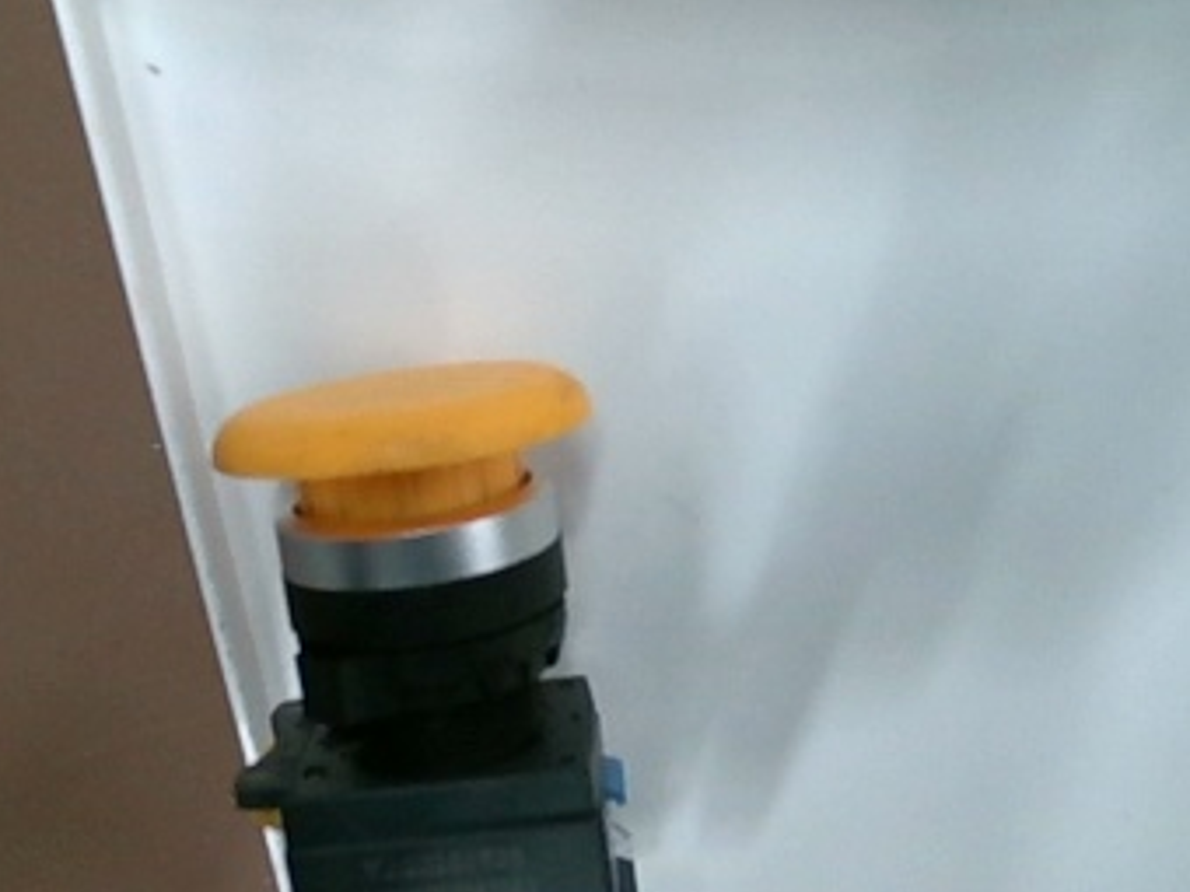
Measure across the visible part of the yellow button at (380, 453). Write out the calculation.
Actual size ≈ 3.7 cm
Endpoints: (254, 479), (590, 411)
Size in the image = √((590 − 254)² + (479 − 411)²) = 343 px
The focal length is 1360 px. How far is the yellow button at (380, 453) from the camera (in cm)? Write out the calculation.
Distance from the camera = focal length × actual size ÷ size in the image = 1360 × 3.7 ÷ 343 = 14.7 cm
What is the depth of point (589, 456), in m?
0.206
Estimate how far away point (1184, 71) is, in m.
0.189
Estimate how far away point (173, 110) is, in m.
0.202
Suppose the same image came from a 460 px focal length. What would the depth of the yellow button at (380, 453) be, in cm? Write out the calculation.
Distance from the camera = focal length × actual size ÷ size in the image = 460 × 3.7 ÷ 343 = 5.0 cm
